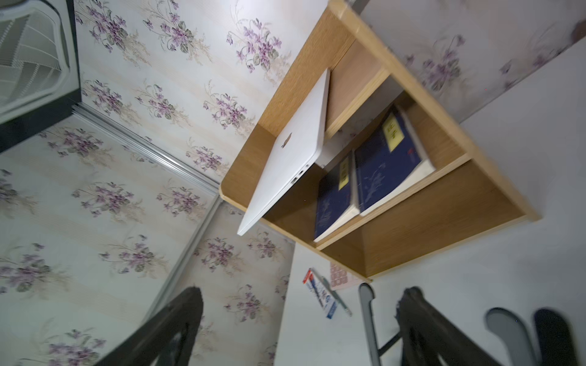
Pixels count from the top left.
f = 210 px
For the spot at x=195, y=88 and the spot at x=299, y=212, which is farther from the camera? Answer: the spot at x=195, y=88
For the spot at x=520, y=66 and the spot at x=175, y=118, which is farther from the camera? Answer: the spot at x=175, y=118
For the spot at x=482, y=197 and the spot at x=414, y=143, which is farther from the camera? Answer: the spot at x=482, y=197
